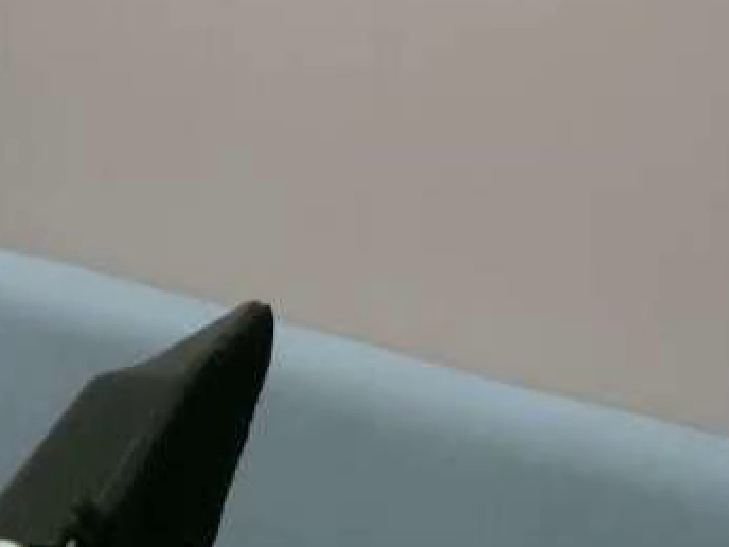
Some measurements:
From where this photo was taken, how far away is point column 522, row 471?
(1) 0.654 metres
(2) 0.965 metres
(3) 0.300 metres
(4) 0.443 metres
1

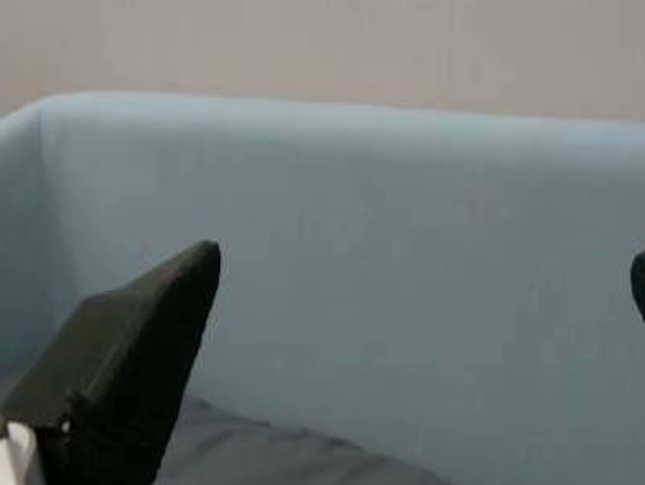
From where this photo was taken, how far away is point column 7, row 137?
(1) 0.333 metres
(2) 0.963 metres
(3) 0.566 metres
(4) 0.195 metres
2

